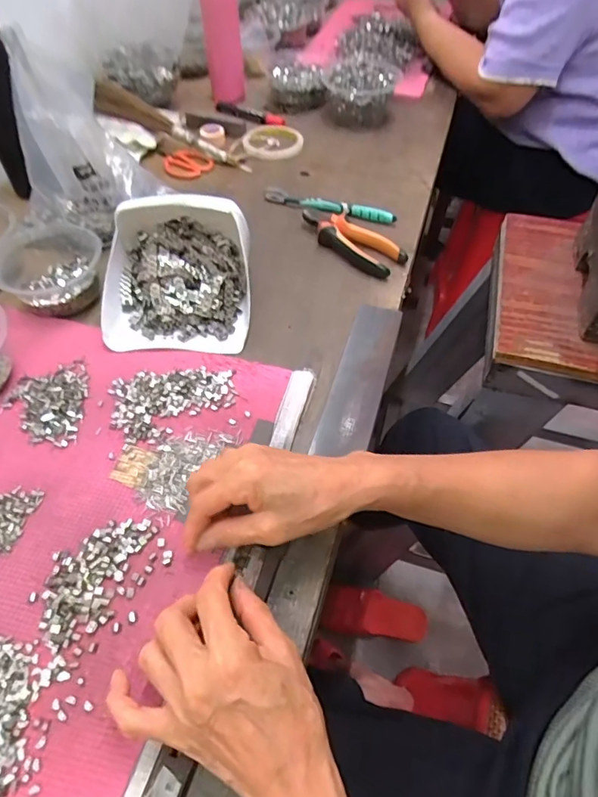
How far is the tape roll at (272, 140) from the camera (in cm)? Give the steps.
Edges: (241, 141), (304, 141)
Real size across the view ≈ 10.3 cm
Apparent size = 304 − 241 = 63 px
Focal length ≈ 480 px
Distance from the camera = focal length × real size / apparent size = 480 × 10.3 / 63 = 78.5 cm
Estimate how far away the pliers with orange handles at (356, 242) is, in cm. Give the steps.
Edges: (304, 210), (403, 265)
Real size across the view ≈ 14.3 cm
Apparent size = √((403 − 304)² + (265 − 210)²) = 113 px
Distance from the camera = focal length × real size / apparent size = 480 × 14.3 / 113 = 60.7 cm
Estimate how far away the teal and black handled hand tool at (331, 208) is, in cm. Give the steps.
Edges: (264, 194), (396, 220)
Real size across the view ≈ 18.6 cm
Apparent size = √((396 − 264)² + (220 − 194)²) = 135 px
Distance from the camera = focal length × real size / apparent size = 480 × 18.6 / 135 = 66.1 cm
